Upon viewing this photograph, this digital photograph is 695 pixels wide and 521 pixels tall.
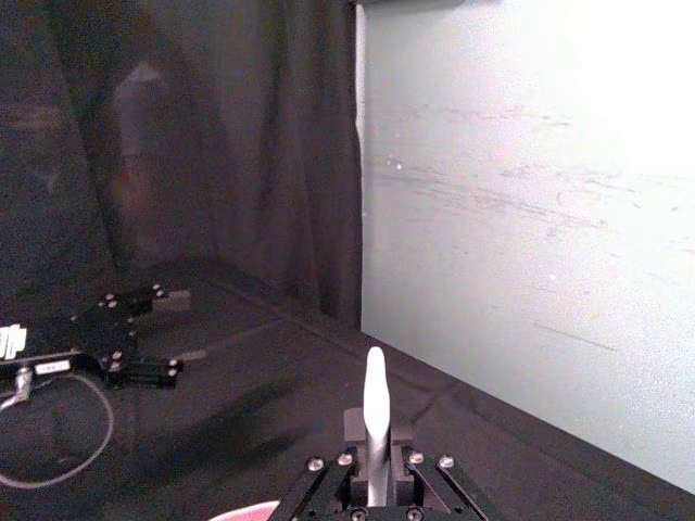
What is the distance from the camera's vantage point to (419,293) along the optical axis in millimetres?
890

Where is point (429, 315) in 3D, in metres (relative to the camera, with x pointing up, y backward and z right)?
(-0.113, -0.890, 0.171)

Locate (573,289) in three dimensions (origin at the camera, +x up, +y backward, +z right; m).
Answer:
(-0.044, -0.665, 0.355)

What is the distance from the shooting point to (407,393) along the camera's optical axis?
1.548ft

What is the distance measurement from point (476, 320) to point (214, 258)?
497 mm

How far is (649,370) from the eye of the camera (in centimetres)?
62.3

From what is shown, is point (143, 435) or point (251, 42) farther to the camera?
point (251, 42)

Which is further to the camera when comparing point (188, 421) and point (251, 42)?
point (251, 42)

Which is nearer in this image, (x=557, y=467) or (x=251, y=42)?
(x=557, y=467)

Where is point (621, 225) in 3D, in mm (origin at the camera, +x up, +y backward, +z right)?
(50, -593, 384)

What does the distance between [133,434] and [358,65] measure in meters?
0.70

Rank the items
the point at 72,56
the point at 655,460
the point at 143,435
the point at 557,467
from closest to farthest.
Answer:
the point at 557,467
the point at 143,435
the point at 72,56
the point at 655,460

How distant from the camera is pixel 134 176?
0.69 metres

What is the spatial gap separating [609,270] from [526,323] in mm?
170

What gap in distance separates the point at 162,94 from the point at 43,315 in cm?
37.7

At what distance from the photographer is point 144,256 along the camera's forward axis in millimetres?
748

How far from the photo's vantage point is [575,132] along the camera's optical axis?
0.60 meters

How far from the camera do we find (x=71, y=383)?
47.3 centimetres

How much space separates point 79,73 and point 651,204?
0.81 meters

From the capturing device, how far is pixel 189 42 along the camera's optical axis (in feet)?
2.17

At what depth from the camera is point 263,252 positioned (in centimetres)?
86.9

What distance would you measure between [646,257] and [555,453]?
0.34m

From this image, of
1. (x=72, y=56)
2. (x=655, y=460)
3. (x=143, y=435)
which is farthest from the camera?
(x=655, y=460)
